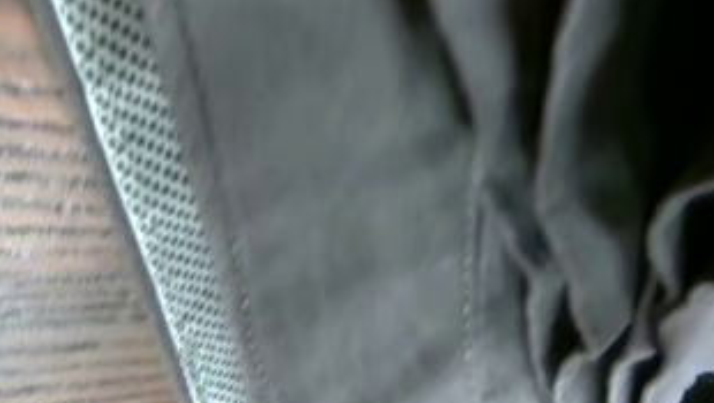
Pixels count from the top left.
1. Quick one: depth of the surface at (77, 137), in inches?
3.4
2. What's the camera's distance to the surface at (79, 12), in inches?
3.1
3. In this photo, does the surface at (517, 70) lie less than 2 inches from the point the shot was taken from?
no
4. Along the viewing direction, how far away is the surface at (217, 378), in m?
0.122
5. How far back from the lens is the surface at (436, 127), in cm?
9.8
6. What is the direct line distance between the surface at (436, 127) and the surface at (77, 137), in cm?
4.5
